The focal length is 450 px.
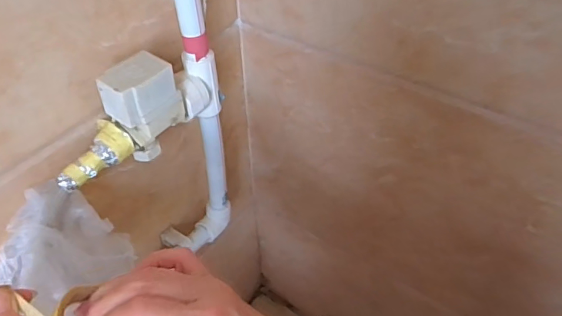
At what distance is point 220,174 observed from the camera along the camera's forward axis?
1.586 ft

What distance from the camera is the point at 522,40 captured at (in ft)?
1.043

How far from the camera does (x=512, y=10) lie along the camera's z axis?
0.310 meters

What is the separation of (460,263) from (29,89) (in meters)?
0.453

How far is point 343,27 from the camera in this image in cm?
40.0

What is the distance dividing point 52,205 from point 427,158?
33.3cm

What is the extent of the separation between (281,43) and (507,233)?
0.957 ft

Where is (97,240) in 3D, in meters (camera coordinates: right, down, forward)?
(-0.148, 0.067, 0.361)

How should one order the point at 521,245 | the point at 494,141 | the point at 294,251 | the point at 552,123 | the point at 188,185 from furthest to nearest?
the point at 294,251 > the point at 188,185 > the point at 521,245 > the point at 494,141 > the point at 552,123

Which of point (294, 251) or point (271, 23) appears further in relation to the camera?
point (294, 251)

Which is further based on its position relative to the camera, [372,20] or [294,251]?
[294,251]

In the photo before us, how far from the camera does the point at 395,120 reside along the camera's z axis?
0.428 m

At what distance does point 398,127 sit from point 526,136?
111 mm

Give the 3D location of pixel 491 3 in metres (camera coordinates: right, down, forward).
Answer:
(0.147, -0.109, 0.314)

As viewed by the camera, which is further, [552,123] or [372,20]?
[372,20]

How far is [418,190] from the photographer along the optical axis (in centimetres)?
46.9

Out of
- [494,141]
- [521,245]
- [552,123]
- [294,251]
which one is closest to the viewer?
[552,123]

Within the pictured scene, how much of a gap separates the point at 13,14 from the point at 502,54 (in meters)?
0.334

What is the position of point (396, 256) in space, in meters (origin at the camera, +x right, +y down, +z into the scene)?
(0.146, 0.124, 0.564)

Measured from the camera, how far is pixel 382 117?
43.6 centimetres

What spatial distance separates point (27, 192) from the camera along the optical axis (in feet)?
1.109

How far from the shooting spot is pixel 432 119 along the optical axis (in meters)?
0.402

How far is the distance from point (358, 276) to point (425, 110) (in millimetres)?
330
